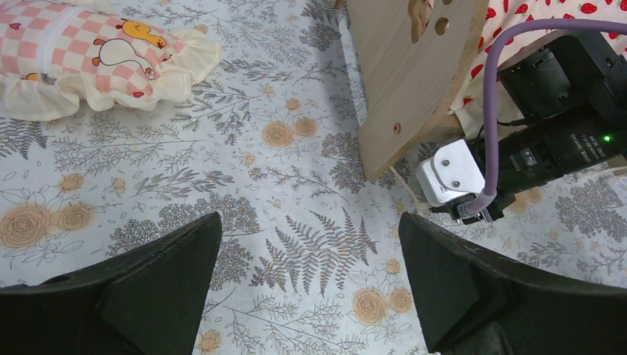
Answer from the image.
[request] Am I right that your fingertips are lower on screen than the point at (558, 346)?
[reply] No
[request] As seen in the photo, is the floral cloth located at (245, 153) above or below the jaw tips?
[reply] Above
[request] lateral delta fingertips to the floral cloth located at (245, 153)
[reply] Left 3.4 inches
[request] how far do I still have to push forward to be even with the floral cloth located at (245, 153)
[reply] 7.8 inches
